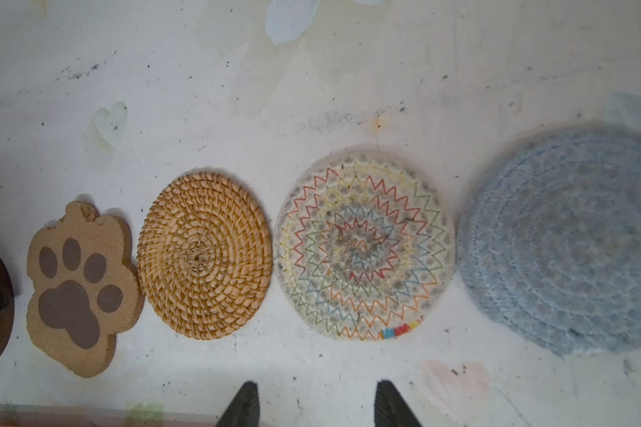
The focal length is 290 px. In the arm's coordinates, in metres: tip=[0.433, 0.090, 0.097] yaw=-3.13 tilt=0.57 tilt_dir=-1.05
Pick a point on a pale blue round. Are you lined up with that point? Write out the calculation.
Pale blue round: pixel (594, 237)
Where the gripper would land: (353, 326)
Offset right in the image ≈ 0.117 m
Offset up in the image ≈ 0.049 m
Image right, in the arm's axes = (cos(yaw), sin(yaw)) = (cos(-3.13), sin(-3.13)) = (-1.000, -0.012)
Image up, in the arm's axes = (-sin(yaw), cos(yaw)) = (0.012, -1.000)
Move = offset right * image right + offset up * image up = 0.117 * (-1.000, -0.012) + 0.049 * (0.012, -1.000) = (-0.116, -0.050) m
New position = tip + move = (0.433, 0.090) + (-0.116, -0.050) = (0.317, 0.040) m
Length of the move = sqrt((-0.116)^2 + (-0.050)^2) = 0.126 m
Lined up (within 0.02 m)? 0.126 >= 0.02, so no
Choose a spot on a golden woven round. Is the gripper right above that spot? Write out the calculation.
Golden woven round: pixel (205, 250)
Where the gripper would land: (353, 326)
Offset right in the image ≈ -0.102 m
Offset up in the image ≈ 0.041 m
Image right, in the arm's axes = (cos(yaw), sin(yaw)) = (cos(-3.13), sin(-3.13)) = (-1.000, -0.012)
Image up, in the arm's axes = (-sin(yaw), cos(yaw)) = (0.012, -1.000)
Move = offset right * image right + offset up * image up = -0.102 * (-1.000, -0.012) + 0.041 * (0.012, -1.000) = (0.102, -0.040) m
New position = tip + move = (0.433, 0.090) + (0.102, -0.040) = (0.535, 0.050) m
Length of the move = sqrt(0.102^2 + (-0.040)^2) = 0.110 m
Lined up (within 0.02 m)? 0.110 >= 0.02, so no
